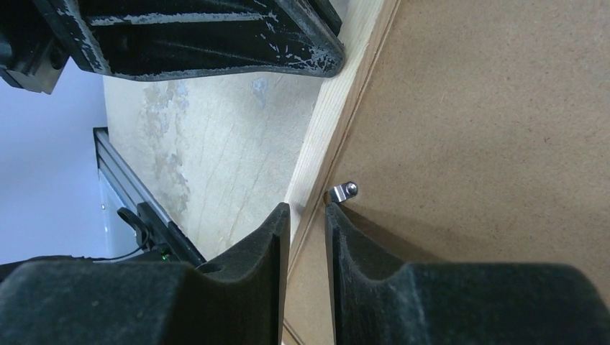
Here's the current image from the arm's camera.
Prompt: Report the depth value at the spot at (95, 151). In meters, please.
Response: 0.502 meters

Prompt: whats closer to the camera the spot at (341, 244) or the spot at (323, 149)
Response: the spot at (341, 244)

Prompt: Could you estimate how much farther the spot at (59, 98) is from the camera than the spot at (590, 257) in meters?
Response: 0.341 meters

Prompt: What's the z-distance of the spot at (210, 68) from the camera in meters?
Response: 0.110 meters

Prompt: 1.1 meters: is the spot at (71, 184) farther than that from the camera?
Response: nope

